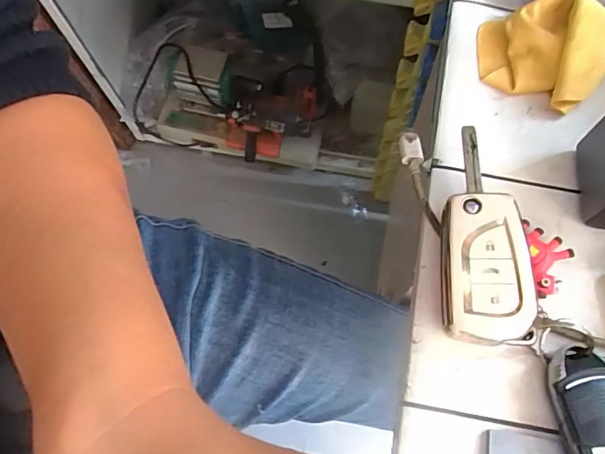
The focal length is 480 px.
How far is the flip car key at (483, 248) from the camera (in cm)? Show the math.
Edge pixels: (473, 128), (483, 344)
Actual span ≈ 10.0 cm
Span in pixels = √((483 − 473)² + (344 − 128)²) = 216 px
Depth = focal length × actual span ÷ span in pixels = 480 × 10.0 ÷ 216 = 22.2 cm
